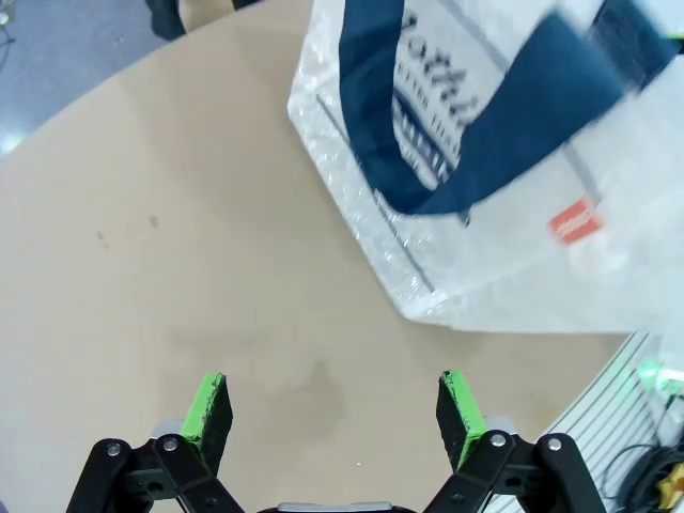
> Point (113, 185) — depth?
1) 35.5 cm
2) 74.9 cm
1)
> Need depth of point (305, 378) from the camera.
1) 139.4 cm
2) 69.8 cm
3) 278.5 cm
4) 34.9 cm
4)
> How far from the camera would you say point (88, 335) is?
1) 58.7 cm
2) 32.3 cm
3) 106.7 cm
2)
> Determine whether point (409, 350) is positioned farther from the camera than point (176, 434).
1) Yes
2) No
1)
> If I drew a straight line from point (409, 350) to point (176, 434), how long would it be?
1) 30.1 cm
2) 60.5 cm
1)
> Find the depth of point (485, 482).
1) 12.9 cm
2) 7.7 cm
2)
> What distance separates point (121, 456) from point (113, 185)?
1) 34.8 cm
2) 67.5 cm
1)
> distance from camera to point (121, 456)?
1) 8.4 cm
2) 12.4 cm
1)
